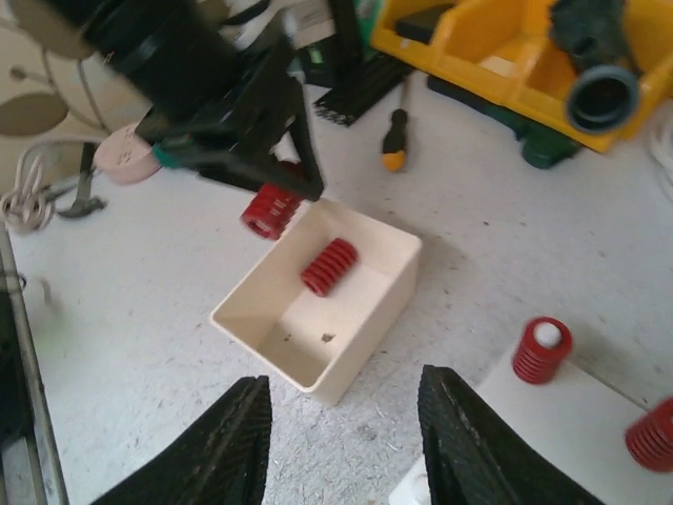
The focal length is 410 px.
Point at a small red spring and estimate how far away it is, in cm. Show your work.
Location: (338, 258)
Edges: (310, 288), (351, 245)
Span in pixels = √((351 - 310)² + (288 - 245)²) = 59 px
Physical span ≈ 5.6 cm
Distance = focal length · physical span / span in pixels = 410 · 5.6 / 59 = 38.9 cm
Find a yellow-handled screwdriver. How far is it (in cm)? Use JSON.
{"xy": [393, 149], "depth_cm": 45.2}
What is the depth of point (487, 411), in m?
0.07
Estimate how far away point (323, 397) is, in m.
0.29
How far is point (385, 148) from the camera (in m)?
0.46
